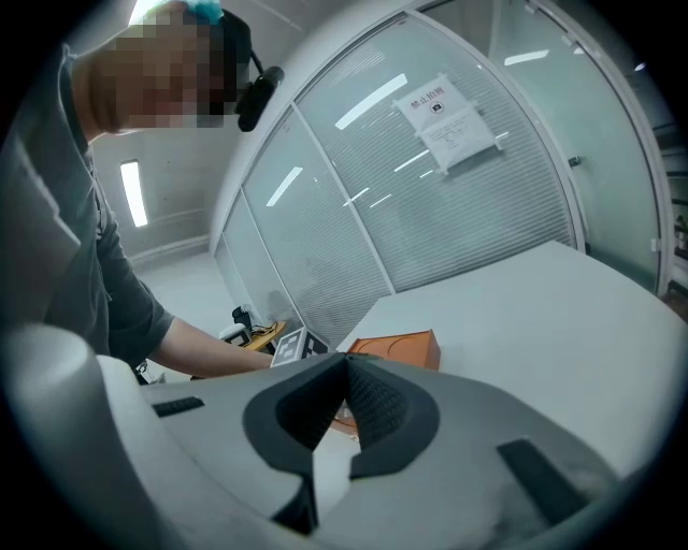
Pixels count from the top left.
What depth does the camera see the point at 374,266 at? A rough figure will do. Spell it out.
Ninety-nine centimetres.

How far would I have to move to get from the point at 226,258 to the point at 231,182 in a straight line? A rough figure will do. Spell it out.
One hundred thirty-seven centimetres.

the depth at the point at 231,182? A rough figure will do. Spell it out.
One hundred sixty-three centimetres.

The point at 195,262 or the point at 280,221, which one's closer?
The point at 280,221.

the depth at the point at 287,169? A rough figure will do. Spell it out.
One hundred eleven centimetres.

